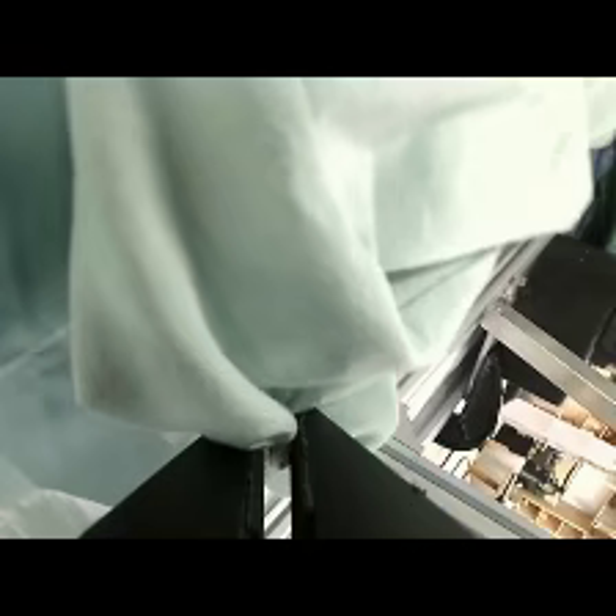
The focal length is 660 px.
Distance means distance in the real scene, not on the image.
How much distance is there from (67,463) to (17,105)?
92 mm

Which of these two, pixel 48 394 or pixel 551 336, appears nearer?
pixel 48 394

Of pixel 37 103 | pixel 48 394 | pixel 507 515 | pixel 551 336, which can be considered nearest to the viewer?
pixel 37 103

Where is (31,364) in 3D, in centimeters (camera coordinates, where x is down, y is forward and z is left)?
(1.0, 14.5, 5.6)

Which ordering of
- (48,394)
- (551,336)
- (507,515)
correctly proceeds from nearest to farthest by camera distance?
(48,394) → (507,515) → (551,336)

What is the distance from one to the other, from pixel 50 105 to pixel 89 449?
9.0cm

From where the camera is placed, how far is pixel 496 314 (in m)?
0.504

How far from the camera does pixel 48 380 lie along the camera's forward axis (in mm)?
150

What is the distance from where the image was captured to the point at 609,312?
51.2cm

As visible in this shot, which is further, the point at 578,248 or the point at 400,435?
the point at 578,248

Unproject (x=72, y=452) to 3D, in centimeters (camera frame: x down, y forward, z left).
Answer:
(3.4, 16.6, 5.4)

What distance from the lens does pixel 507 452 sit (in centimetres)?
414.2

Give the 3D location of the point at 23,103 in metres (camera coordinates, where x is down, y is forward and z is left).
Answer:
(-0.037, 0.113, 0.045)

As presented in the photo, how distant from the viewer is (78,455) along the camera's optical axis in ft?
0.552

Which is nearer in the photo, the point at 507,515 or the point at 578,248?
the point at 507,515

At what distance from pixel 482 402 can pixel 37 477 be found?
1.725ft

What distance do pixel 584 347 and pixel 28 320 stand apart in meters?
0.463

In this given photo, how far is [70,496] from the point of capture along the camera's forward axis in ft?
0.566

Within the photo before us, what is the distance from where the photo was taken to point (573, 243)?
0.556 m

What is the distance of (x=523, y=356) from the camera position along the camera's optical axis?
1.590 feet

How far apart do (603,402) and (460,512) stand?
150 mm

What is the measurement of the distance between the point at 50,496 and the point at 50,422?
23 millimetres

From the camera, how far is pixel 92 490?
0.178 meters
